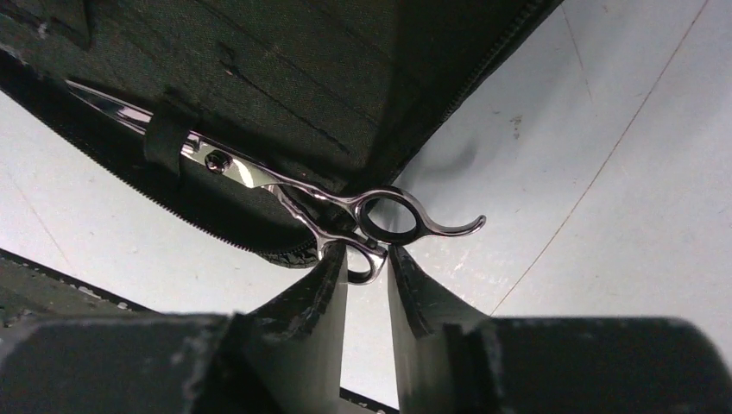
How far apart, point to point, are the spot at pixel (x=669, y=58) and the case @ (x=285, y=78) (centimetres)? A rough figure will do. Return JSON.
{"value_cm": 11}

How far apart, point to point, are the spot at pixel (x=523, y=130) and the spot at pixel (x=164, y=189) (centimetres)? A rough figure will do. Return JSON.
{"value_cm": 15}

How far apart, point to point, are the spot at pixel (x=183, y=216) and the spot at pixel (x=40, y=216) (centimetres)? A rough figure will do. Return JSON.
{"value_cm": 12}

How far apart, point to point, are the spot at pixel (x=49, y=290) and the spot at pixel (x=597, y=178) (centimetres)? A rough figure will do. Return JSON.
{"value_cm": 33}

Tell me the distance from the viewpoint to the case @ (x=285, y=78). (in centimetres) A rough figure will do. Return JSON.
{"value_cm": 12}

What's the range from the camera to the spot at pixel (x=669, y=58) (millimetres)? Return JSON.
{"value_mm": 98}

